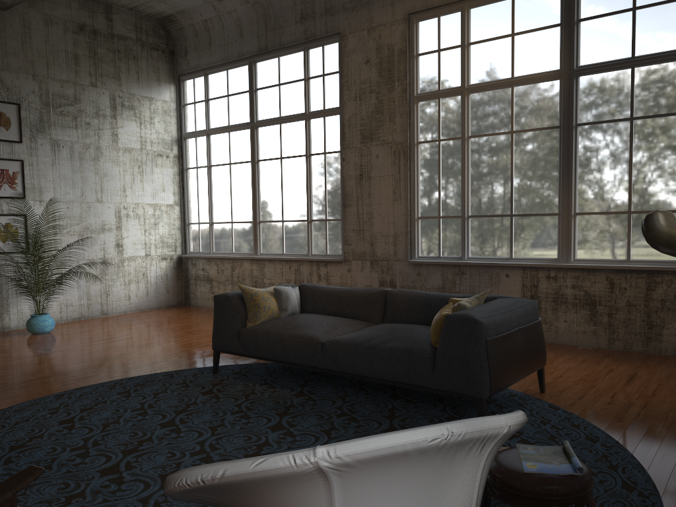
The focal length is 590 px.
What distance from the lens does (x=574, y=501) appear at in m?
2.27

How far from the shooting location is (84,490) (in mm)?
3318

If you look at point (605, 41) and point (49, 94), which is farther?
point (49, 94)

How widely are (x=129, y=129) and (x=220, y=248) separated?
2594mm

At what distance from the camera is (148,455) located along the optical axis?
3.81m

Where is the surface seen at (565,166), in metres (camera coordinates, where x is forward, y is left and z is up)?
(6.94, -2.70, 1.25)

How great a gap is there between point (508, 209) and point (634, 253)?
155 centimetres

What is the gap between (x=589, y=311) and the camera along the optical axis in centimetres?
686

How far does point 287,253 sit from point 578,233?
463cm

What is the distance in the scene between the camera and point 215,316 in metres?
5.79

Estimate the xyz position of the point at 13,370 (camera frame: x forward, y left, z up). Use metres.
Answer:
(6.25, 3.46, -1.04)

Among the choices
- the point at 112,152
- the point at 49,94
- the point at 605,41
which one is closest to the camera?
the point at 605,41

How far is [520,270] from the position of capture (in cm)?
732

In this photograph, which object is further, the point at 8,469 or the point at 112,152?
the point at 112,152

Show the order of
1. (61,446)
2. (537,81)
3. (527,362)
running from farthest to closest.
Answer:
(537,81) > (527,362) > (61,446)

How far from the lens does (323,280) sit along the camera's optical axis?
9223 millimetres

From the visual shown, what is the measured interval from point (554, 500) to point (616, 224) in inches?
205

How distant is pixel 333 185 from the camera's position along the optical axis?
9.06 meters

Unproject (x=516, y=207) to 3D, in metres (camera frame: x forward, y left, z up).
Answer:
(7.36, -2.25, 0.81)

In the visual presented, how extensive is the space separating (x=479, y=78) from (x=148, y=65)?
6.14 m

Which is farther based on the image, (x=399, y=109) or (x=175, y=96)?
(x=175, y=96)

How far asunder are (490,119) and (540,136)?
71 centimetres

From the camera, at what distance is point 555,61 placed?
6.95m
